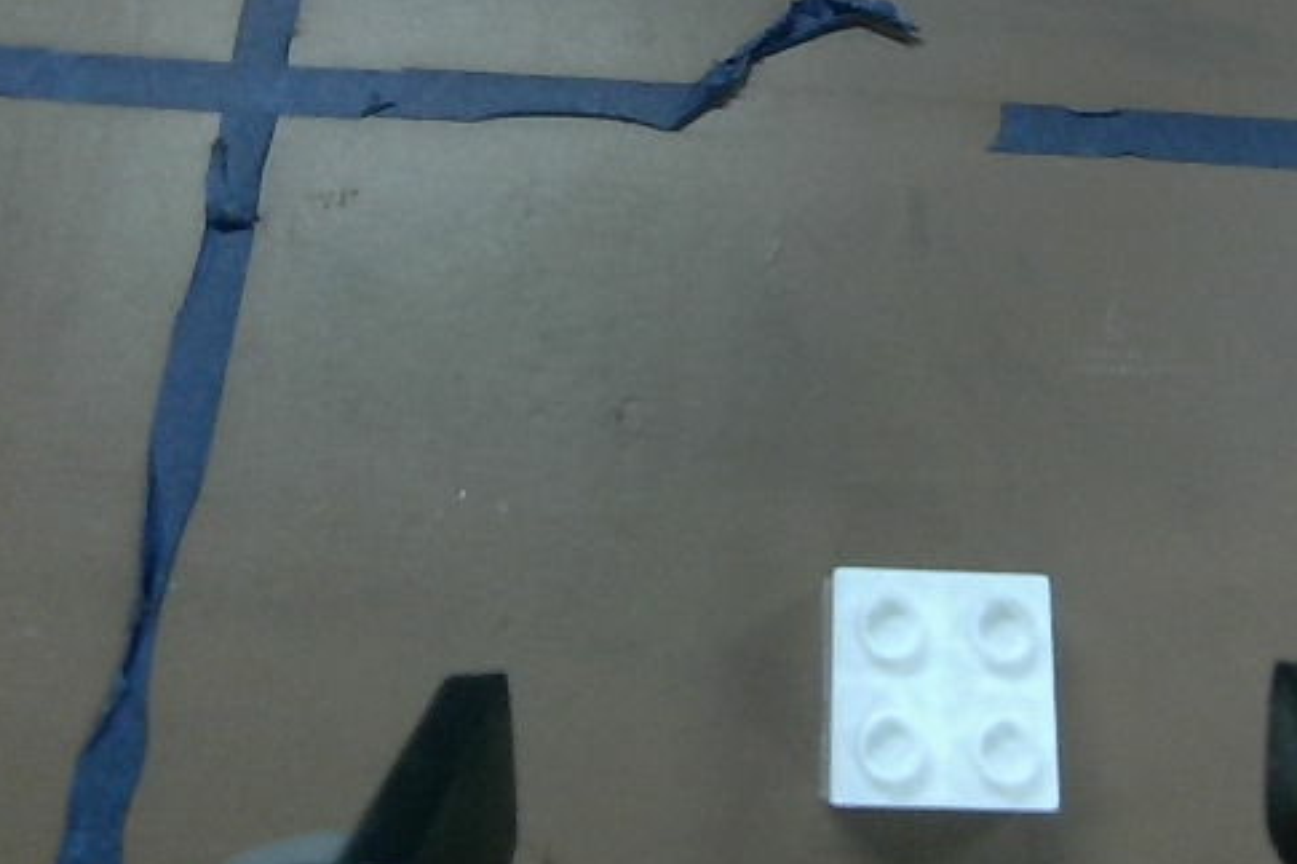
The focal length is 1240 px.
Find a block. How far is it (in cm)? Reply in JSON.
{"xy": [937, 704], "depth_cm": 17.4}
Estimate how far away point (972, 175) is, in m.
0.225
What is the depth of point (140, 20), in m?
0.228
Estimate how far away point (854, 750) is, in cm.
17.2
